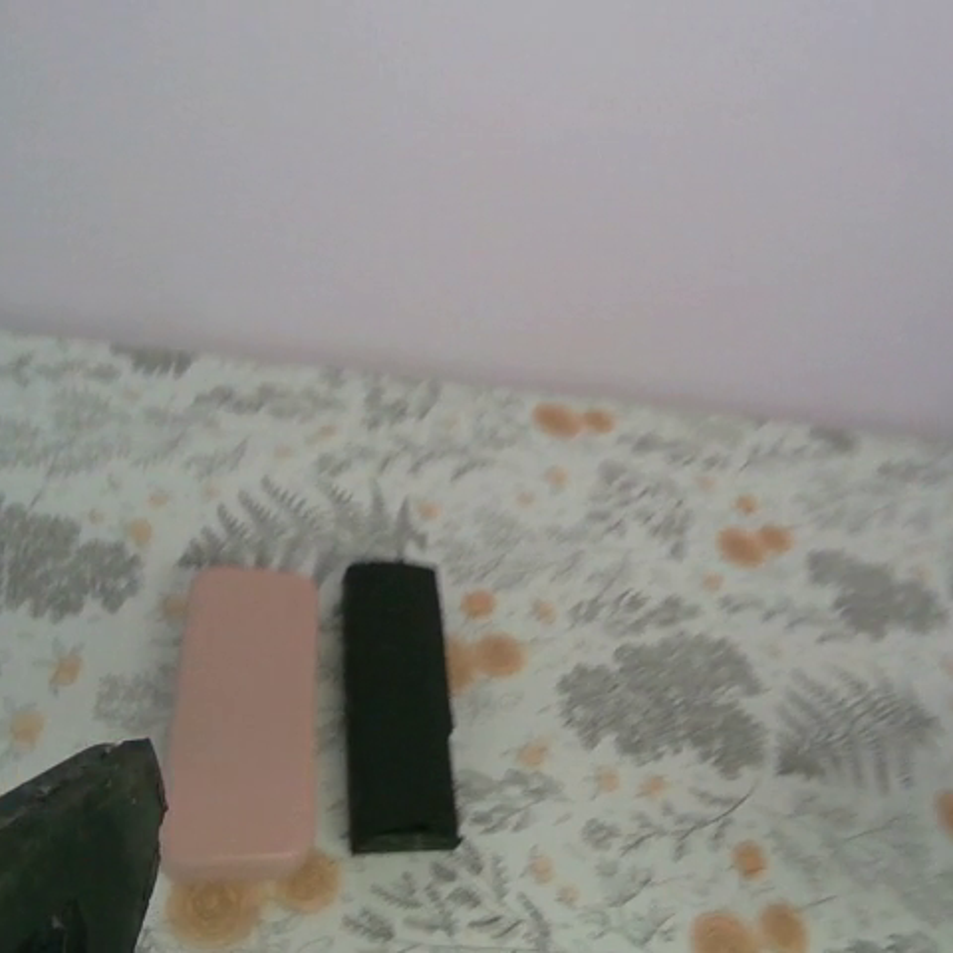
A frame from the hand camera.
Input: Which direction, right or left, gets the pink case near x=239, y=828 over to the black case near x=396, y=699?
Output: right
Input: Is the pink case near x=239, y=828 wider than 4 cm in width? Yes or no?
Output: yes
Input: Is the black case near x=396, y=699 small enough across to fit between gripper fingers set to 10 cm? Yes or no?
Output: yes
